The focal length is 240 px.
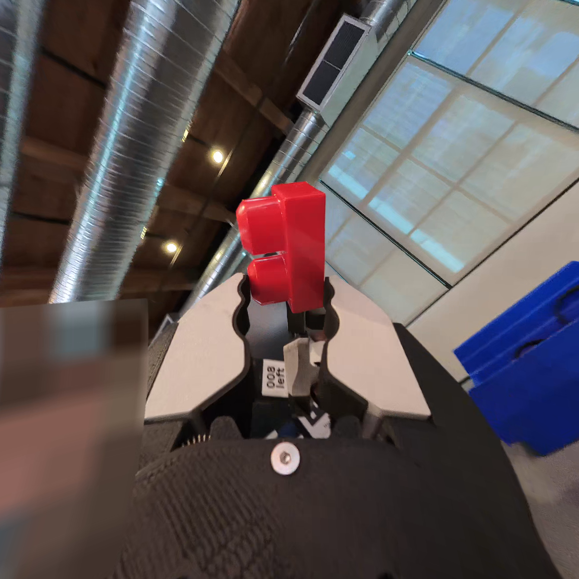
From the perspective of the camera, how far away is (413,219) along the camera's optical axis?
2.671m

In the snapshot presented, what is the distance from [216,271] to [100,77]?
1.935m

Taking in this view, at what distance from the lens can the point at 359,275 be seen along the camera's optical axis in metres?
2.989

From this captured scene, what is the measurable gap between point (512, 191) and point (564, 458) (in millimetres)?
2860

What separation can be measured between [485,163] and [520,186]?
0.367 metres

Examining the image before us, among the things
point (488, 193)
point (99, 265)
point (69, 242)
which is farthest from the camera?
point (488, 193)

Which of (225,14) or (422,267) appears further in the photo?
(422,267)

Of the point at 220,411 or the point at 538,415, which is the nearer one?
the point at 220,411

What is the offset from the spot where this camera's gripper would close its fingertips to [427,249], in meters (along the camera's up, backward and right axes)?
(0.427, -2.471, 1.484)

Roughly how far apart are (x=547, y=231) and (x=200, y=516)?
10.047ft

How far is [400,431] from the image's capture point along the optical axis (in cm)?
5.9

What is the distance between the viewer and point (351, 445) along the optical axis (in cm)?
5.2

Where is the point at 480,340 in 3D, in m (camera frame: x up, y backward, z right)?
(-0.099, -0.474, 0.373)

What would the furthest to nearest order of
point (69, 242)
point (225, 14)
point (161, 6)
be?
point (69, 242) > point (225, 14) > point (161, 6)

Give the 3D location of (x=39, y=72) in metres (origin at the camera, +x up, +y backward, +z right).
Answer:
(1.400, -1.565, -1.612)

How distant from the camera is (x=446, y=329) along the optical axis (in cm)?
248.0

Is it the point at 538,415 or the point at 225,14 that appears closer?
the point at 538,415

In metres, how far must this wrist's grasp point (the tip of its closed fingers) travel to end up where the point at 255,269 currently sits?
0.026

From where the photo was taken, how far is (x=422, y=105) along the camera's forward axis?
2.572 meters

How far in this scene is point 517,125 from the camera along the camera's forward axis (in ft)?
7.253

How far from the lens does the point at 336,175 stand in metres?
3.081

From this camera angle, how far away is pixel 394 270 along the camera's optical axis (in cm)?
278.8

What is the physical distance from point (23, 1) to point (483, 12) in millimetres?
3511

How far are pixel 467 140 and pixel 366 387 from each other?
327.2 centimetres

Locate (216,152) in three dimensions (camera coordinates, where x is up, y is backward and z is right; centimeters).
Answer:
(141.5, -250.2, -75.3)

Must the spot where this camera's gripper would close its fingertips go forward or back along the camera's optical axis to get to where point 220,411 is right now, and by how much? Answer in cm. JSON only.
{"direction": "back", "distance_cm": 7.8}

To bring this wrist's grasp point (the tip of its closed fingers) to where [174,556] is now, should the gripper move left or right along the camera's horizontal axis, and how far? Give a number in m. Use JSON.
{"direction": "left", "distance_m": 0.017}
